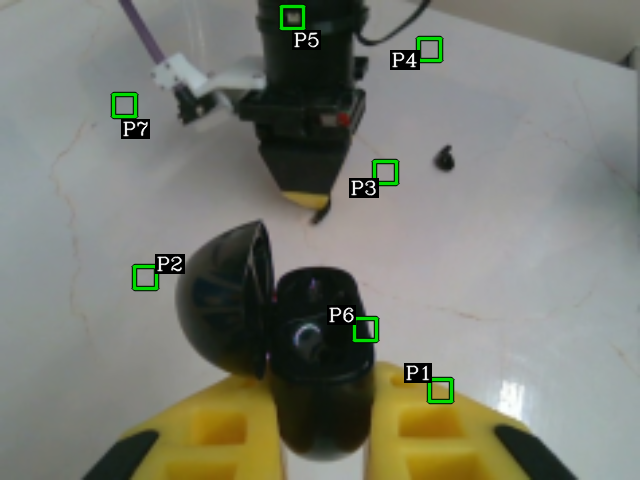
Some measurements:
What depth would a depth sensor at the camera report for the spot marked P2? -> around 10.7 inches
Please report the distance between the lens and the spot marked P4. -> around 18.8 inches
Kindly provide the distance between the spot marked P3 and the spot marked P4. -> around 8.9 inches
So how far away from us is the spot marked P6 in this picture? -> around 3.3 inches
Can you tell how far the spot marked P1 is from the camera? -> around 2.9 inches
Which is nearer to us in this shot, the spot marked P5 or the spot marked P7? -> the spot marked P5
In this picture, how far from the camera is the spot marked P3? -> around 13.8 inches
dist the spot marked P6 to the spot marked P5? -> around 7.6 inches
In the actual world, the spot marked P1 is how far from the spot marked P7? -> around 15.7 inches
